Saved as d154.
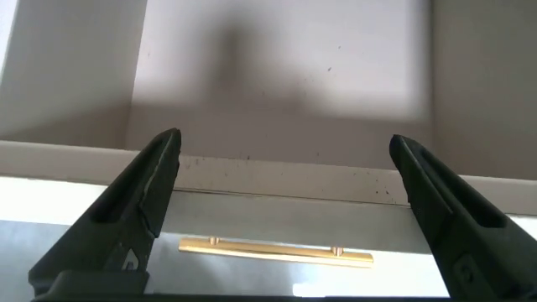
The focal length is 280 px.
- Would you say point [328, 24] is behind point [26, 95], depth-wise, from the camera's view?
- Yep.
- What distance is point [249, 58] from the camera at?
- Roughly 0.328 metres.
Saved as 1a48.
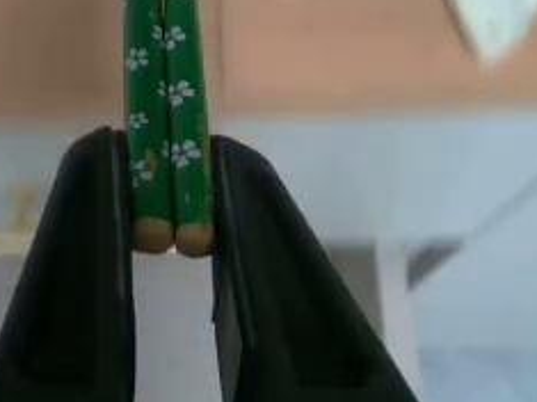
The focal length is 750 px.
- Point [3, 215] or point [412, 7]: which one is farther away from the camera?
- Point [3, 215].
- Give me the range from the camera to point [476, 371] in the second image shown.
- Roughly 1.036 metres.
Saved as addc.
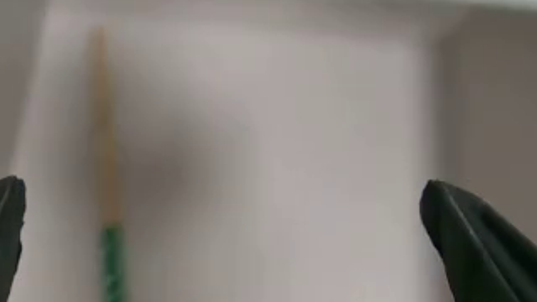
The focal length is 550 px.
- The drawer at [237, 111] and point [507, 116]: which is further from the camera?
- The drawer at [237, 111].
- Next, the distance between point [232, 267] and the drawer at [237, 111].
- Roughly 0.124 metres.
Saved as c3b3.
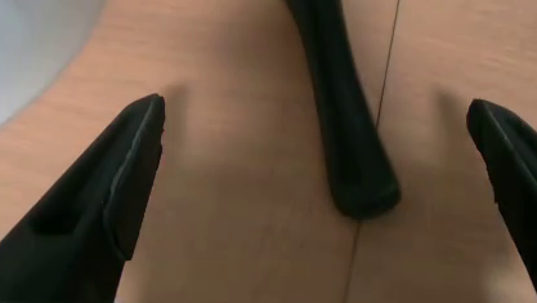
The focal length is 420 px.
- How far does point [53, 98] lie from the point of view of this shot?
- Roughly 0.179 metres.
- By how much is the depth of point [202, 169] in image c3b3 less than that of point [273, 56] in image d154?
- 0.162 metres.
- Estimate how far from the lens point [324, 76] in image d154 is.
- Roughly 0.324 metres.
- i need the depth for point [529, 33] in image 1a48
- Roughly 0.300 metres.
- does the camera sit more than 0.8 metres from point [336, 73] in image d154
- Nope.
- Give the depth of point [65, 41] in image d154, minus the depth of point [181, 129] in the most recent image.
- 0.030 metres.
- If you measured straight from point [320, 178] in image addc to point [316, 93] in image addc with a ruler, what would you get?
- Roughly 0.069 metres.
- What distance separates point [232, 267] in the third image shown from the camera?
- Roughly 0.402 metres.
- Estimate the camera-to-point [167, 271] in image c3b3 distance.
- Roughly 0.157 metres.
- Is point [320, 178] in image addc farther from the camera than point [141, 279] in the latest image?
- Yep.
